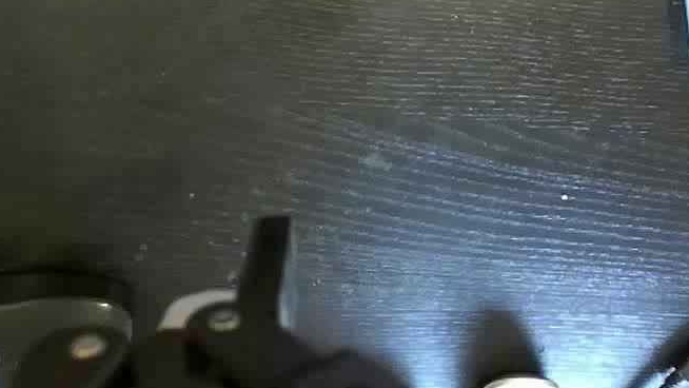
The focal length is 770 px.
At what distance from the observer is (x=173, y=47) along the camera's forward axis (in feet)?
1.453

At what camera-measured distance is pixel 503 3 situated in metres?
0.464

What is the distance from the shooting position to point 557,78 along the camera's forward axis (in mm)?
490

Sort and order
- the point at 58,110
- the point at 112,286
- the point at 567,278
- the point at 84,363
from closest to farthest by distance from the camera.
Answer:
the point at 84,363, the point at 58,110, the point at 112,286, the point at 567,278

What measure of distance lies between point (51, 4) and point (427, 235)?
0.889 ft

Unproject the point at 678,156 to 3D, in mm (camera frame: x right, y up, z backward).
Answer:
(231, 26, -528)

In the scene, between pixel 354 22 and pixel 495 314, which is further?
pixel 495 314

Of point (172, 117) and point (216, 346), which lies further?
point (172, 117)

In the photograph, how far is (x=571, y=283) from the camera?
1.827 feet

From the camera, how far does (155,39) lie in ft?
1.441

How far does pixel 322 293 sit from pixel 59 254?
0.170 m

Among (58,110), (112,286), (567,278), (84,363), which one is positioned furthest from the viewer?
(567,278)

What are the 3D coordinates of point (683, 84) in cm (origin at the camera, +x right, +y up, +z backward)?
(22.5, 7.3, -50.7)

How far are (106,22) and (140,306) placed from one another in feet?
0.608

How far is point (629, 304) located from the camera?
1.882ft

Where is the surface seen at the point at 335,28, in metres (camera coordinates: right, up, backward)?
(-0.005, 0.098, -0.454)

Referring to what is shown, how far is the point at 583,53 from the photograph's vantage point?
1.594ft

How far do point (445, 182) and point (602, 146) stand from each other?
11.0 cm

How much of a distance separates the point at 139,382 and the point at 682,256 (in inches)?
20.87

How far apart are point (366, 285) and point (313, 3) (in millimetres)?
195

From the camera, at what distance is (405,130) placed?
0.487 metres

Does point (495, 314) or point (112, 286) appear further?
point (495, 314)

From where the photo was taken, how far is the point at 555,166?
516 millimetres
